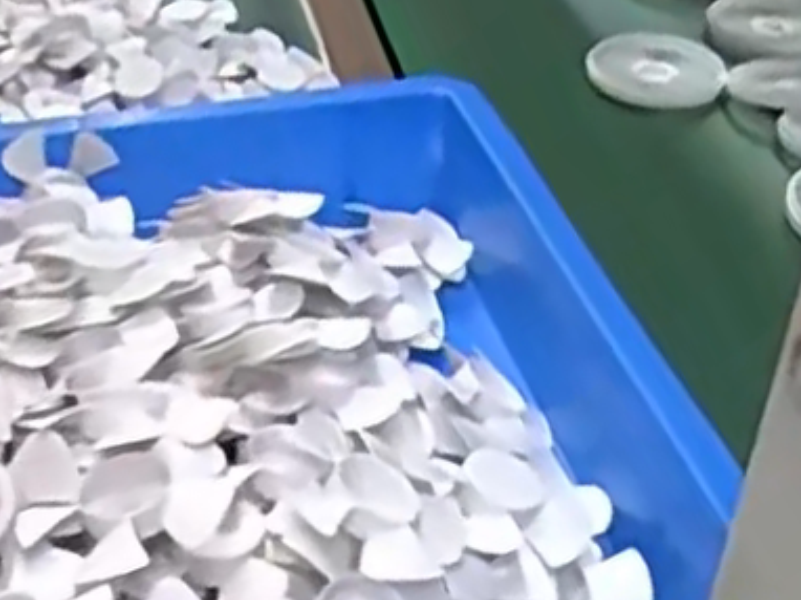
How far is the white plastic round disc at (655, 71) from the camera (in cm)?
84.1
